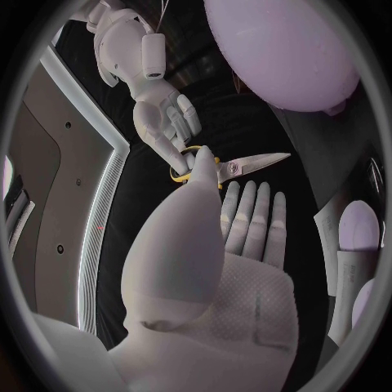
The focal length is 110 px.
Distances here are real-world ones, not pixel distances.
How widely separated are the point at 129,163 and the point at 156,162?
614mm

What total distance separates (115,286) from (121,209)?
0.616 meters

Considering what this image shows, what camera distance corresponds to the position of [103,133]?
41.36 inches

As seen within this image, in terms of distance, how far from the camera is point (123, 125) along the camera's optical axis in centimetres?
123.7

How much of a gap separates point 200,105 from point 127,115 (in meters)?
0.961

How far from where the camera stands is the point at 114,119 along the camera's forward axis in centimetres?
113.4

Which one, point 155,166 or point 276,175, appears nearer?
point 276,175

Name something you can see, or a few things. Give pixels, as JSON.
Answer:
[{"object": "blades", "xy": [255, 163]}]

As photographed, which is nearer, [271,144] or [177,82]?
[271,144]

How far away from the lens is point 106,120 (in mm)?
1047

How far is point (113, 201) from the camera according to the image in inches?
45.49

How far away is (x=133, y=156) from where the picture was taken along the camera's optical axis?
1.338 m

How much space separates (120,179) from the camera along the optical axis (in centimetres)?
127.7

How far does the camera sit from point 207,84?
0.960 metres

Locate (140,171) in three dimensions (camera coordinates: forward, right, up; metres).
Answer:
(1.089, -0.618, 0.209)

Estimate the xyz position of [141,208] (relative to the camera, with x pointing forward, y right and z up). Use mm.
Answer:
(849, -463, -83)

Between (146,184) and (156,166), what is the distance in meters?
0.168
